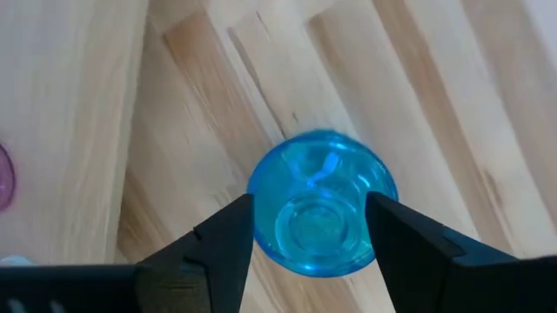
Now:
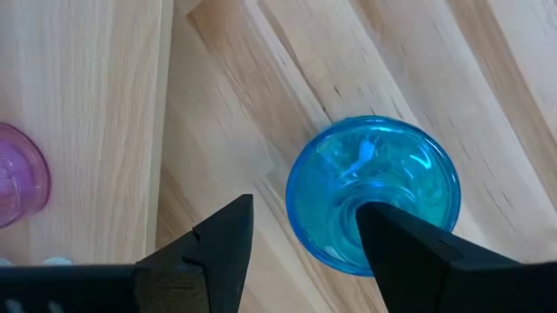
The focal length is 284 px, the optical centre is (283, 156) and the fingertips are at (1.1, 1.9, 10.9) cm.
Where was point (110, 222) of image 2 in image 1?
[72, 225]
